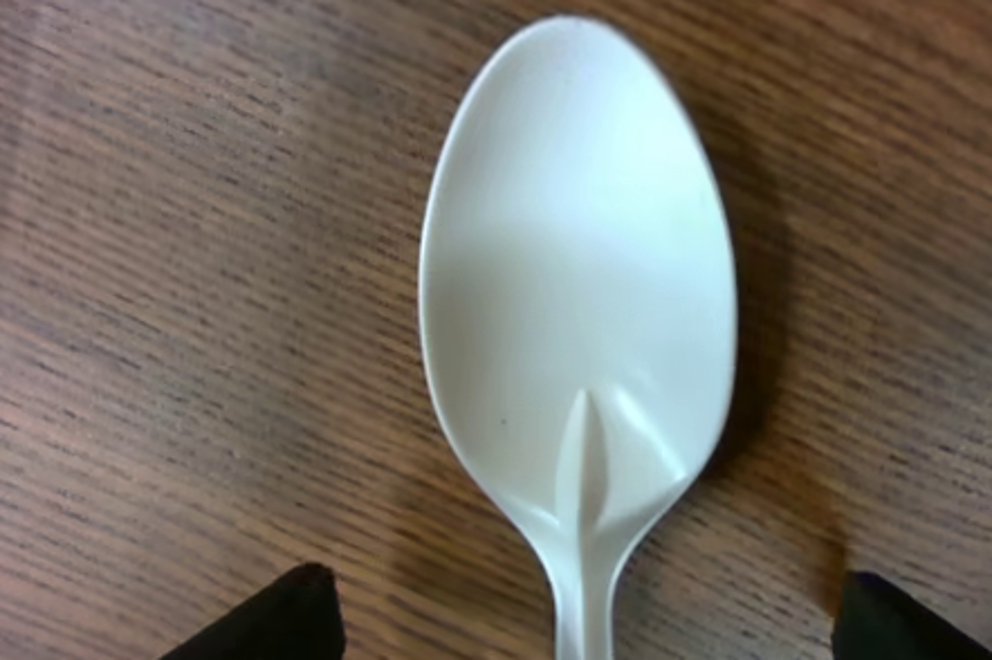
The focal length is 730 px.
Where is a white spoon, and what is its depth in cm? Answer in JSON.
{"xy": [582, 360], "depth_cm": 8.5}
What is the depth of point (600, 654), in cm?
9.7
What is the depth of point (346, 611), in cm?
10.8
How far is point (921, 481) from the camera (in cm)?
9.6
